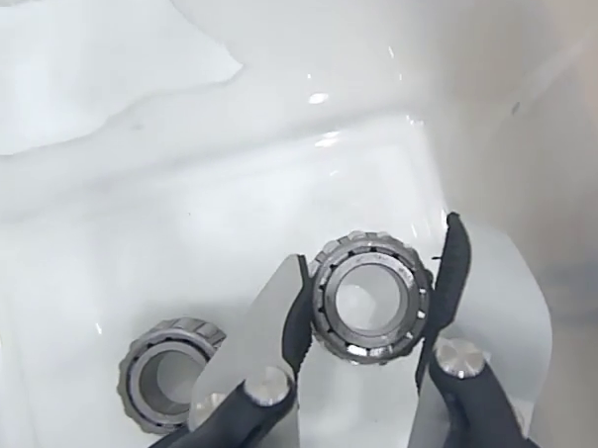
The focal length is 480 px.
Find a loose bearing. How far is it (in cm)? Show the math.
Pixel: (167, 352)
Opposite edges: (138, 425), (187, 318)
Size in pixels = √((187 − 138)² + (425 − 318)²) = 118 px
Actual size ≈ 3.5 cm
Distance = focal length × actual size ÷ size in pixels = 480 × 3.5 ÷ 118 = 14.2 cm
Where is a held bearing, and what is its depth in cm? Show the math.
Pixel: (368, 344)
Opposite edges: (371, 232), (371, 364)
Size in pixels = 364 − 232 = 132 px
Actual size ≈ 3.4 cm
Distance = focal length × actual size ÷ size in pixels = 480 × 3.4 ÷ 132 = 12.4 cm
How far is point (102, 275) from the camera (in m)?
0.166
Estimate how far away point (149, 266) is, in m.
0.166
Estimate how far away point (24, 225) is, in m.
0.166
